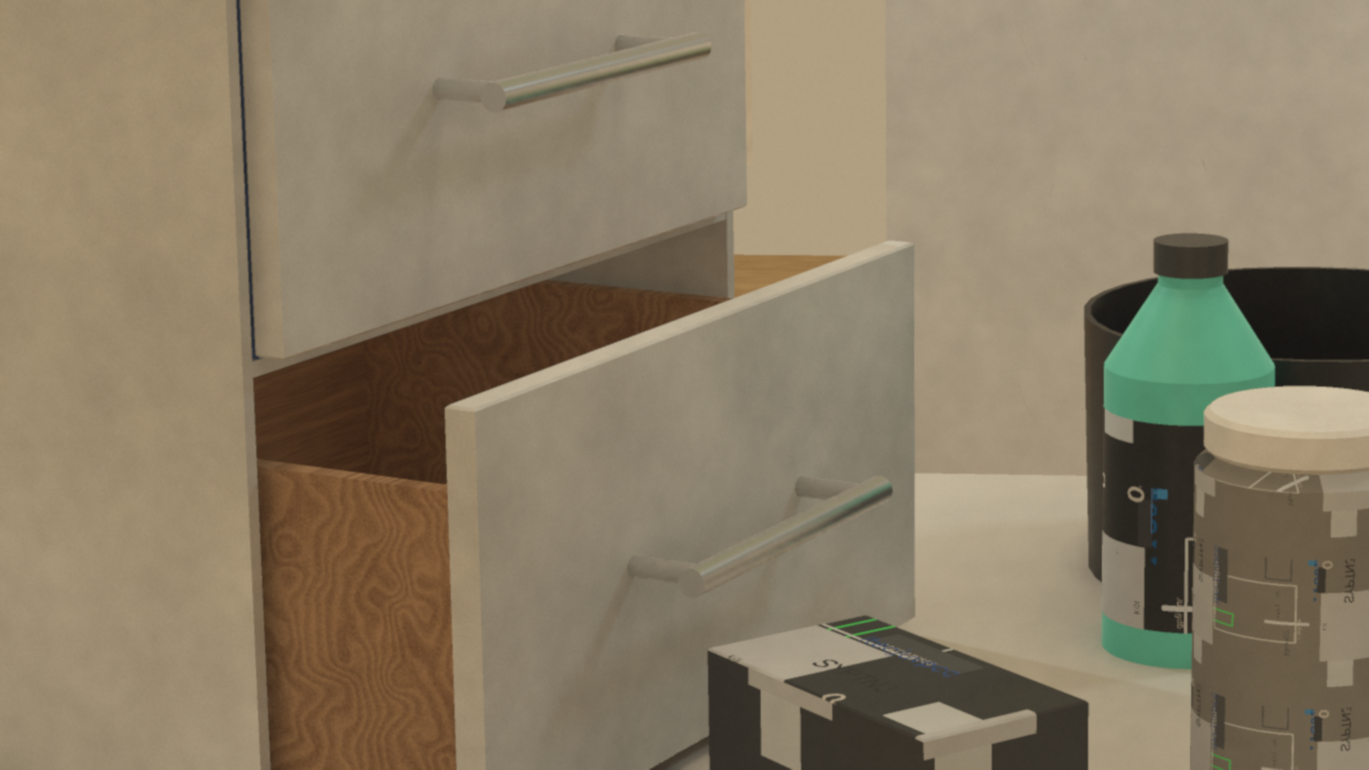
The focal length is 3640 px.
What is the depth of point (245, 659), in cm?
127.4
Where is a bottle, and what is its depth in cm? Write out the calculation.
Pixel: (1163, 443)
Endpoints: (1107, 651), (1228, 242)
Span in the image = √((1228 - 1107)² + (651 - 242)²) = 427 px
Physical span ≈ 17.5 cm
Distance = focal length · physical span / span in the image = 3640 · 17.5 / 427 = 149.2 cm
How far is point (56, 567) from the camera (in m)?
1.310
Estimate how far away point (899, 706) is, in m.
1.220
